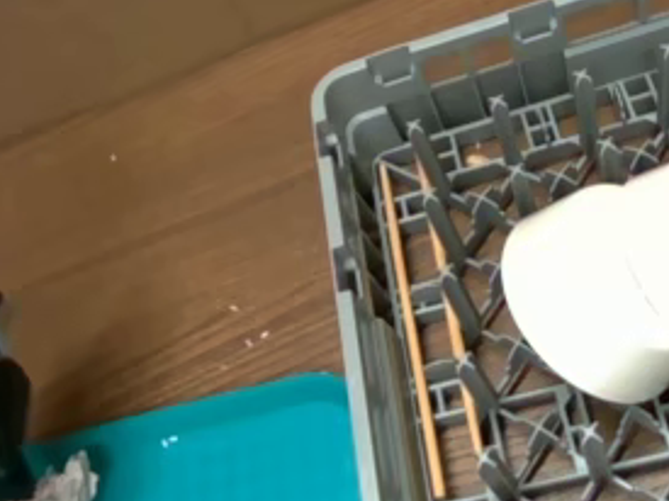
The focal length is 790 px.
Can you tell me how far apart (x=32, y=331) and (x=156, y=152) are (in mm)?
180

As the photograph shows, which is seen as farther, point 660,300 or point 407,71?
point 407,71

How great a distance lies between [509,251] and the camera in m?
0.410

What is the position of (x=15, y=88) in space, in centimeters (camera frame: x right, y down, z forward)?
(-27.7, -14.2, 72.0)

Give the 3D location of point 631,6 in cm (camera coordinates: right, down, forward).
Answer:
(19.1, -15.7, 49.2)

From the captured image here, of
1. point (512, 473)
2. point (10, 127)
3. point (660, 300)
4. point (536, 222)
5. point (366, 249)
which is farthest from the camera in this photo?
point (10, 127)

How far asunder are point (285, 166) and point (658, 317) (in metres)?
0.347

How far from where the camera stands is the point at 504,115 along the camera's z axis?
0.495m

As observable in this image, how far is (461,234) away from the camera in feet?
1.770

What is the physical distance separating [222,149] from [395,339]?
26.2cm

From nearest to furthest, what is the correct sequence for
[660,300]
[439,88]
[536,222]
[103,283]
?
[660,300] < [536,222] < [439,88] < [103,283]

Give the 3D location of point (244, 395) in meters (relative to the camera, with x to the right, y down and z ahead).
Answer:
(-0.058, 0.097, 0.533)

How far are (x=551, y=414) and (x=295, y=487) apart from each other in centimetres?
16.8

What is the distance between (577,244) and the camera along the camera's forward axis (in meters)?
0.387

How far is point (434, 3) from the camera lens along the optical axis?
66.3 cm

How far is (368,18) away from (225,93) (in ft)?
0.462

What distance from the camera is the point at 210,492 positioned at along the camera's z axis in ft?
1.713

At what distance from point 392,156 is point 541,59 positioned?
0.408ft

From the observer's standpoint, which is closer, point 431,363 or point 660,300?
point 660,300

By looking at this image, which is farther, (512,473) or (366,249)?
(366,249)

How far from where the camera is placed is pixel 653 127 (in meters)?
0.517

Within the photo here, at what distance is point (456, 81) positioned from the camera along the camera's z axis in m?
0.527

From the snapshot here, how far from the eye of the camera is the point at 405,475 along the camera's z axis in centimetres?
42.4
